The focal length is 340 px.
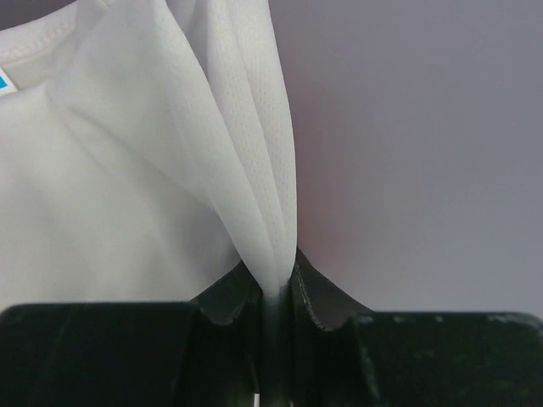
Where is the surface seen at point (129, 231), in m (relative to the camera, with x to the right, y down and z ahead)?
(-0.092, 0.014, 0.206)

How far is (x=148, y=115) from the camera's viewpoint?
184 mm

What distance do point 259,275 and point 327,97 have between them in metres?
0.142

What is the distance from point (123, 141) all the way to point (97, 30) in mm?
58

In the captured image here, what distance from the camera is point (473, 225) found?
0.180 metres

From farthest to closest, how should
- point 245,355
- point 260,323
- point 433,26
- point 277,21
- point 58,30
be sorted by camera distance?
1. point 277,21
2. point 58,30
3. point 433,26
4. point 260,323
5. point 245,355

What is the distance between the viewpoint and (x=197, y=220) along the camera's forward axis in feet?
0.672

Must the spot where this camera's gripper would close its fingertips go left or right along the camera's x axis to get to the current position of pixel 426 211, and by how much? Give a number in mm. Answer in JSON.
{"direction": "right", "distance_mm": 88}

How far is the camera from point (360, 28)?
0.179 m

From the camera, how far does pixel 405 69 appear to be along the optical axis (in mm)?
172

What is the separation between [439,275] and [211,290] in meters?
0.167

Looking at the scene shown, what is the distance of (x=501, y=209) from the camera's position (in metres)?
0.168

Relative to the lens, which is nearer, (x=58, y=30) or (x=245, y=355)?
(x=245, y=355)

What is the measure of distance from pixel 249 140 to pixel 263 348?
0.068 m

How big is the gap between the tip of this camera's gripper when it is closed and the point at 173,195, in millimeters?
86

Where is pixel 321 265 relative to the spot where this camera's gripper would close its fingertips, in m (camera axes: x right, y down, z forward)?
(0.037, 0.028, 0.122)

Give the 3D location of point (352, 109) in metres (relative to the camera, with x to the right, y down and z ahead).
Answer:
(0.045, -0.060, 0.201)

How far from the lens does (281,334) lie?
0.328 feet

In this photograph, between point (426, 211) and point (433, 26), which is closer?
point (433, 26)

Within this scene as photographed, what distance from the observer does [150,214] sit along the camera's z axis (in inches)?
8.10

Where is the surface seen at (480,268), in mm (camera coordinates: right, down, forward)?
(114, 34, 187)

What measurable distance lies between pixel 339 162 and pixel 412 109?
5.8 centimetres

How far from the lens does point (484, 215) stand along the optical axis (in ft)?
0.573

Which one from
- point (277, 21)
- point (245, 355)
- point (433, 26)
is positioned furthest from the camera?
point (277, 21)

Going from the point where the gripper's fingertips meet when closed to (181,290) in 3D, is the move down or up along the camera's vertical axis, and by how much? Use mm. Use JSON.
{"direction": "down", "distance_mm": 34}

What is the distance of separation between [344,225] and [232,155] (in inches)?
5.63
